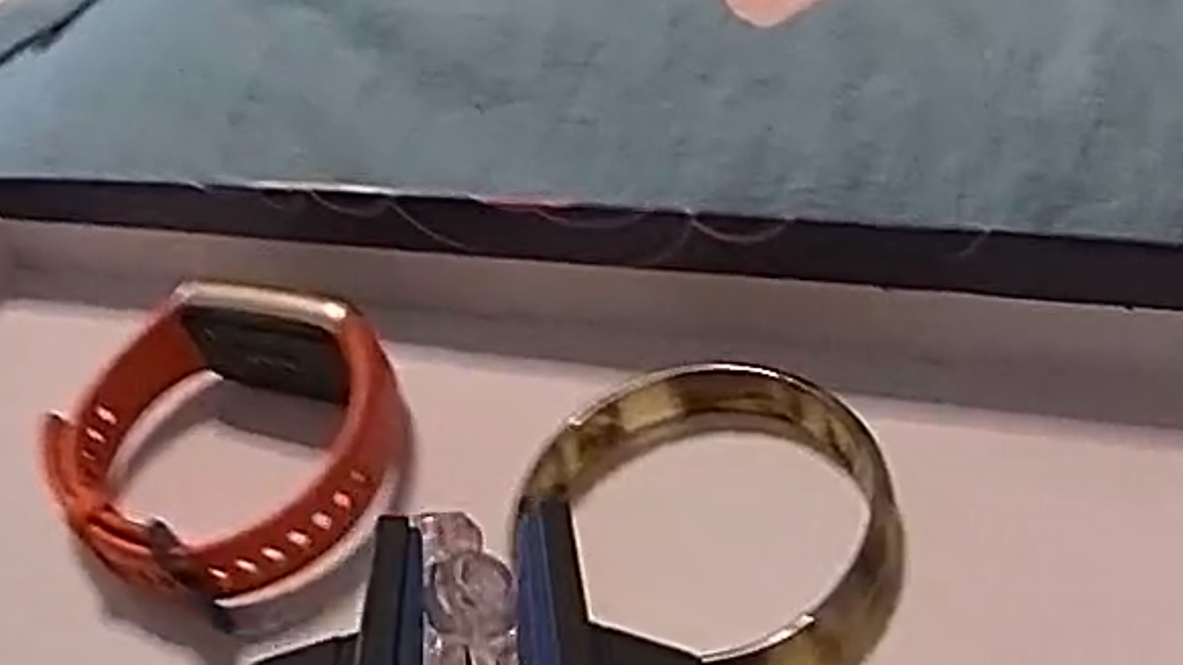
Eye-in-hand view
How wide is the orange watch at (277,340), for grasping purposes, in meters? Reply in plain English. Measured across, the orange watch at (277,340) comes to 0.065 m.
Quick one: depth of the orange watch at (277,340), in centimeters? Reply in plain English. The orange watch at (277,340) sits 23.2 cm from the camera.
